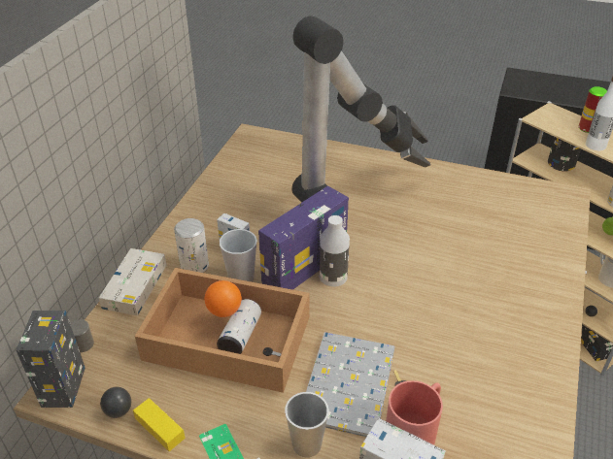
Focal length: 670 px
[request] How much more distant than the box near column 51, row 358 is the surface at column 76, row 289, in m? Digits only.
[reply] 0.48
[request] Is the surface at column 285, row 369 located more distant from the camera compared to the surface at column 337, row 271? True or false?
[reply] false
[request] Which is closer to the camera if you compare the surface at column 63, row 388 and the cup near column 241, row 261?
[reply] surface at column 63, row 388
